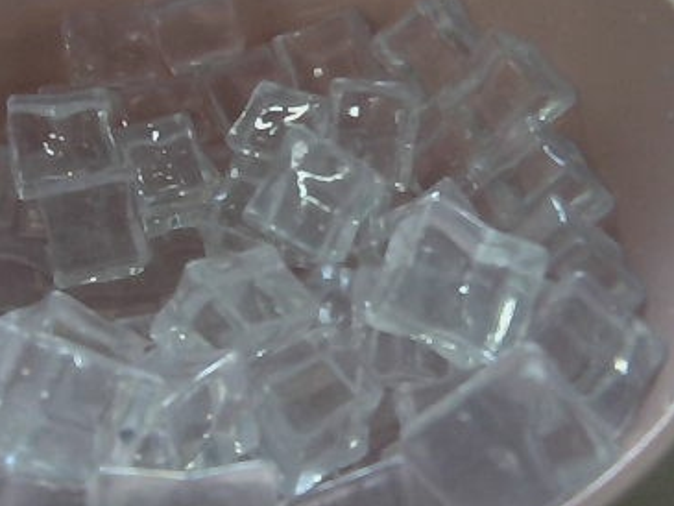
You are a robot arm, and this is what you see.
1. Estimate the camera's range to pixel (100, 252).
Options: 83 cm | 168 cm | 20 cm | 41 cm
20 cm
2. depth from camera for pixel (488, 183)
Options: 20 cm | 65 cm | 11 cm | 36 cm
20 cm
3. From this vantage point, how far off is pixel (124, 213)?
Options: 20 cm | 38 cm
20 cm
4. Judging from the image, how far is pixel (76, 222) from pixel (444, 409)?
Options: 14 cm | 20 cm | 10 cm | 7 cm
10 cm
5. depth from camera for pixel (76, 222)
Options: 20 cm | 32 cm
20 cm
